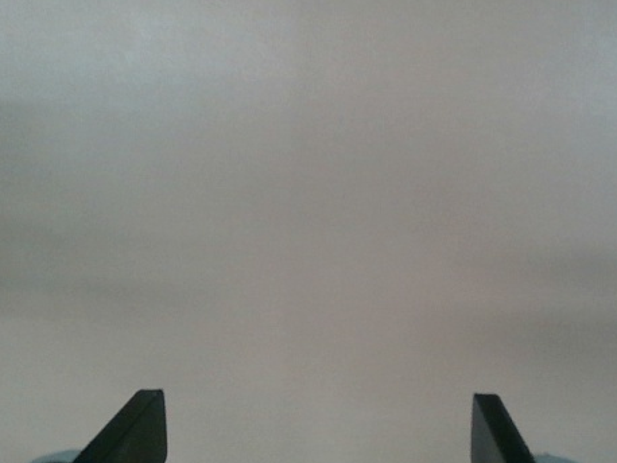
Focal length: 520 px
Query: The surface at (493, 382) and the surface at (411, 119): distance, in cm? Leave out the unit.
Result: 31.6
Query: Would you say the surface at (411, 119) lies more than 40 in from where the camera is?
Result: no
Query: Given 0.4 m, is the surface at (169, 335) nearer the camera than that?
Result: no
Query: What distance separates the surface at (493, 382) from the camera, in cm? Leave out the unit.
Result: 58.9
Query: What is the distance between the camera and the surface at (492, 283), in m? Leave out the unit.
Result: 0.566
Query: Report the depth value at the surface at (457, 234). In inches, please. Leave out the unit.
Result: 22.1
